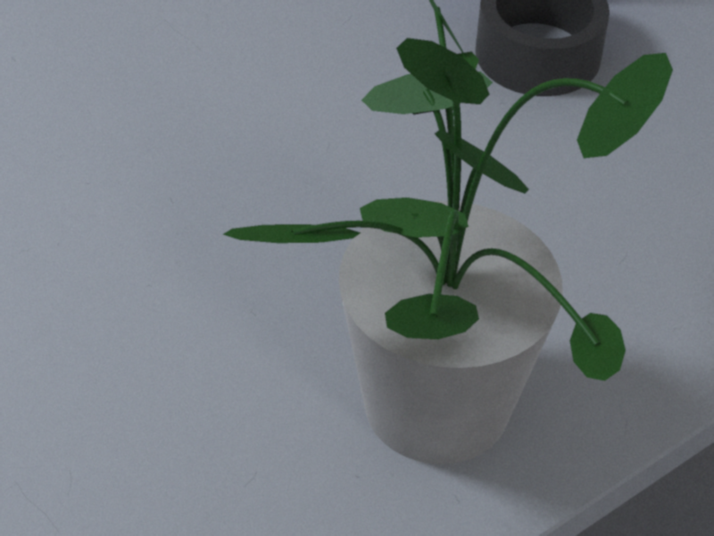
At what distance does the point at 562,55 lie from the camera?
1.302m

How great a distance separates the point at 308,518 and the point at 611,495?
193mm

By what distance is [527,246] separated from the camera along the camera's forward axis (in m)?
1.056

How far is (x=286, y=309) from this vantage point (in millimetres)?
1175

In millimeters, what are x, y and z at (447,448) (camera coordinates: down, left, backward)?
(112, -56, -1074)

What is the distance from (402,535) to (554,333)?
196 millimetres

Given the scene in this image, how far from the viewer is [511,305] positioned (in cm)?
102.3

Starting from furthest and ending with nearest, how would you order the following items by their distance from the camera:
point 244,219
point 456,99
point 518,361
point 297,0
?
point 297,0
point 244,219
point 518,361
point 456,99

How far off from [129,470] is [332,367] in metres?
0.153

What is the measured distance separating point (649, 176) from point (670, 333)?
6.00 inches

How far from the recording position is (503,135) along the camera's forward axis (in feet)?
4.265

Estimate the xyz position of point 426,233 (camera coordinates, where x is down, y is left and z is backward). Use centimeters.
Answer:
(-1.9, -3.9, -97.2)

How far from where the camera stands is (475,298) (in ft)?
3.364

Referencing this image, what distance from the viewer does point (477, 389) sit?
3.330 feet

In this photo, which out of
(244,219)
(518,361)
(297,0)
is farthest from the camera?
(297,0)

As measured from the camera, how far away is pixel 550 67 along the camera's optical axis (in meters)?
1.309

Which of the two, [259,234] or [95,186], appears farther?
[95,186]

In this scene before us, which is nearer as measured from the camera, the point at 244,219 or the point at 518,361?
the point at 518,361

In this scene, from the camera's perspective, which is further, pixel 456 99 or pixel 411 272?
pixel 411 272

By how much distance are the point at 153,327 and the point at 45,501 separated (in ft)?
0.501

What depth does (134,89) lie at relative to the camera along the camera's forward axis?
1.320 m

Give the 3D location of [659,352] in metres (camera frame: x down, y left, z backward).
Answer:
(0.057, -0.204, -1.161)

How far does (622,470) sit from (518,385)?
0.104 metres
